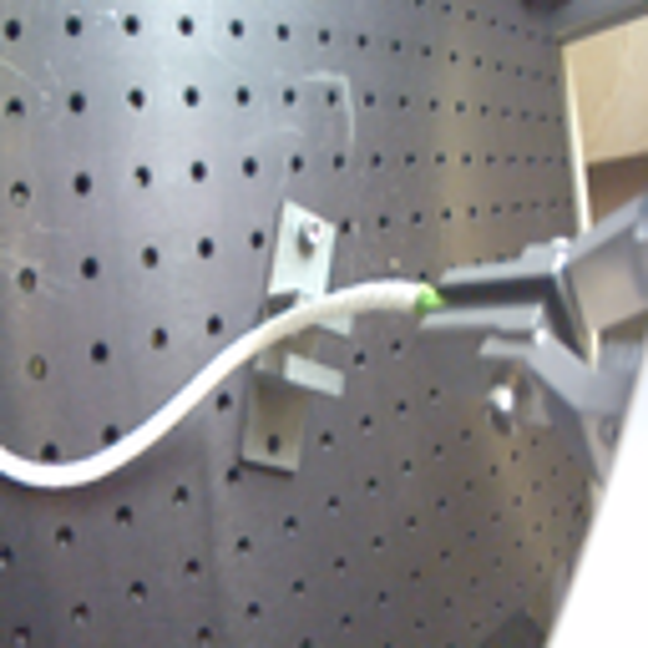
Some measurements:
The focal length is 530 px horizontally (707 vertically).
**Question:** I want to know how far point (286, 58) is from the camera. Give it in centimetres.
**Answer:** About 24.3cm

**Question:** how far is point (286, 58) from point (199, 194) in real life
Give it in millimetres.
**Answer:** About 69mm

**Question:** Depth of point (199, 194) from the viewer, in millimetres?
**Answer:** About 218mm

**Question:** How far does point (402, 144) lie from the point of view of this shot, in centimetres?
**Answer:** About 28.5cm

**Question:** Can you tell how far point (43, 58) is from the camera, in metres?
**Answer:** About 0.178m

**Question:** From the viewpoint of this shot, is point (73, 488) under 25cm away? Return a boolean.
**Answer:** True

